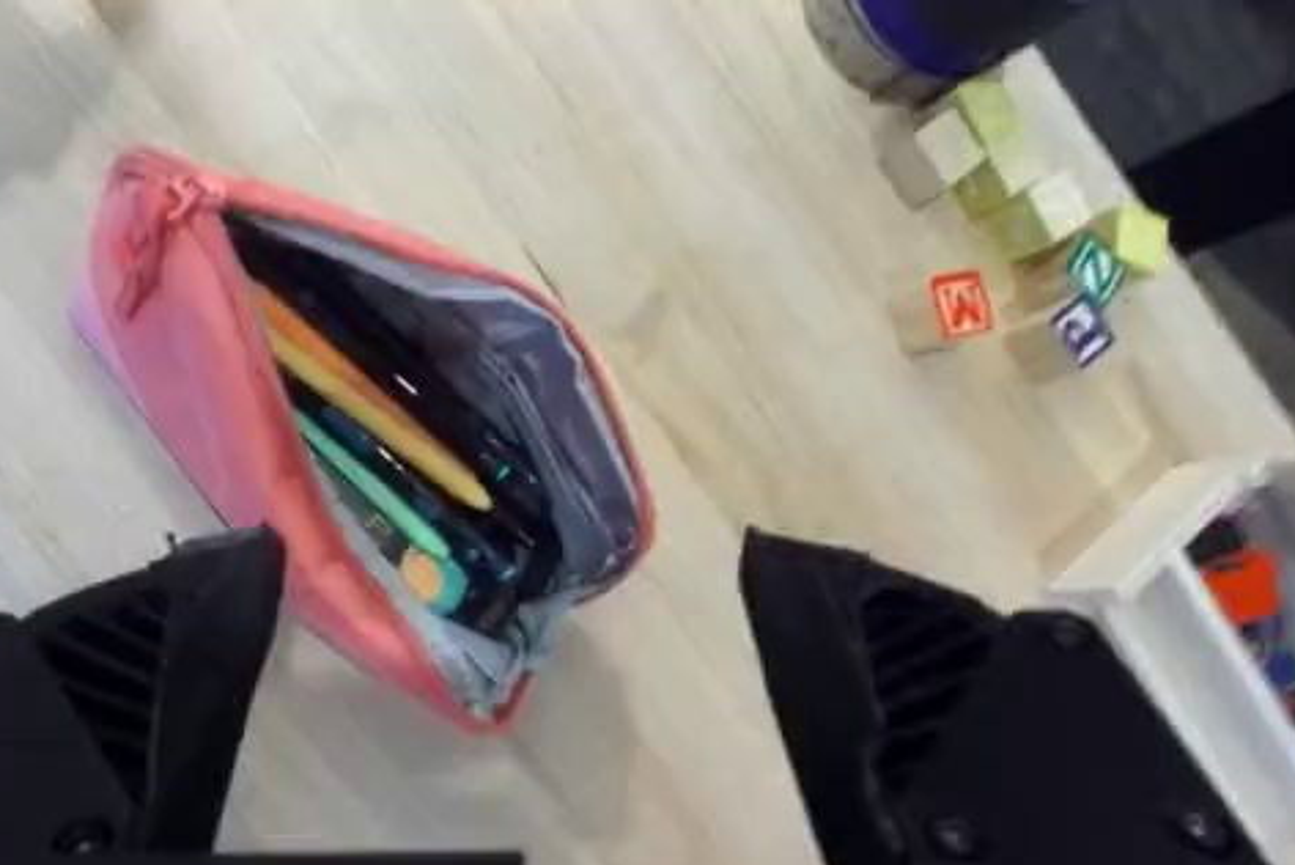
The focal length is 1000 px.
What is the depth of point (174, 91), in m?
0.396
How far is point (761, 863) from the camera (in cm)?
42.5
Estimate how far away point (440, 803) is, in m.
0.390
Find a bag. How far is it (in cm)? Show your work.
Pixel: (171, 330)
Opposite edges: (103, 193), (594, 598)
Size in pixels = √((594 - 103)² + (598 - 193)²) = 636 px
Real size ≈ 22.1 cm
Depth = focal length · real size / size in pixels = 1000 · 22.1 / 636 = 34.7 cm
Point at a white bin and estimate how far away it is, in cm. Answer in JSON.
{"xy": [1211, 589], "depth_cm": 46.8}
